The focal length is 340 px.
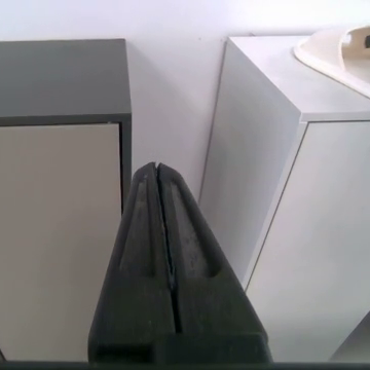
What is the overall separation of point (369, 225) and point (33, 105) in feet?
1.363

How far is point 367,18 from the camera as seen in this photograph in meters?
0.577

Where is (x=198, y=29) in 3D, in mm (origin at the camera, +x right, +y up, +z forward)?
(18, 232, 521)

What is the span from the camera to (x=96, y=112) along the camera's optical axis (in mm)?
296

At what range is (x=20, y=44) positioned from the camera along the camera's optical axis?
17.60 inches

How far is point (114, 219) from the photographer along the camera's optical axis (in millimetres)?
371

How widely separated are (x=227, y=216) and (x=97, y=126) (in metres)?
0.322

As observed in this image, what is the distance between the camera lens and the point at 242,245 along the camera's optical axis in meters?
0.503

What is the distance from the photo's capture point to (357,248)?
19.23 inches

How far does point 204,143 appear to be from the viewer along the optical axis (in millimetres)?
652

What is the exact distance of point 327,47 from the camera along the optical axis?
0.429 meters

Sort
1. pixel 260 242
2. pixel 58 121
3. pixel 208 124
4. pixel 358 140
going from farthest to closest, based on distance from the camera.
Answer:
pixel 208 124
pixel 260 242
pixel 358 140
pixel 58 121

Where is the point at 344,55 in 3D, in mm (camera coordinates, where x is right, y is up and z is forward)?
(184, 152, 437)

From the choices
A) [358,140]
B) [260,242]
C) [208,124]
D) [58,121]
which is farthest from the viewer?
[208,124]

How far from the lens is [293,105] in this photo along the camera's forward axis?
0.355m

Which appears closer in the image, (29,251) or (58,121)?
(58,121)

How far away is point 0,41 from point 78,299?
0.385 m

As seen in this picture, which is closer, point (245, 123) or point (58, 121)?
point (58, 121)

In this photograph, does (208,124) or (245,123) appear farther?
(208,124)

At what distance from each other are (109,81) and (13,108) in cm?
10.5

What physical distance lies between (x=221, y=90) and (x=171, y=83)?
0.081 metres

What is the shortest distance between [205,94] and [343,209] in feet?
0.929

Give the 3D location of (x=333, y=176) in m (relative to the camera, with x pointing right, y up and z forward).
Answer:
(0.153, 0.009, 0.387)
